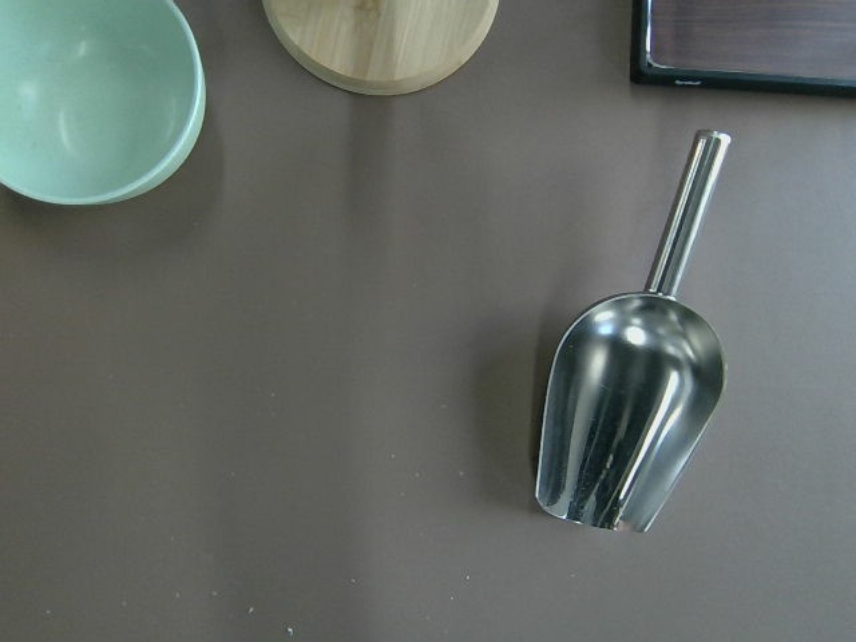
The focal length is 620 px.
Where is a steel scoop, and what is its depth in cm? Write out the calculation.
Position in the image: (637, 375)
Edge pixels: (595, 303), (724, 365)
Apparent size = √((724 − 595)² + (365 − 303)²) = 143 px
Real size ≈ 8.0 cm
Depth = focal length × real size ÷ apparent size = 620 × 8.0 ÷ 143 = 34.7 cm
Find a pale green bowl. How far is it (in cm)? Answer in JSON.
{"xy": [102, 79], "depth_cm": 37.5}
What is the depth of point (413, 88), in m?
0.385
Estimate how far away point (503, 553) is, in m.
0.379
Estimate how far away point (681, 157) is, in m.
0.389
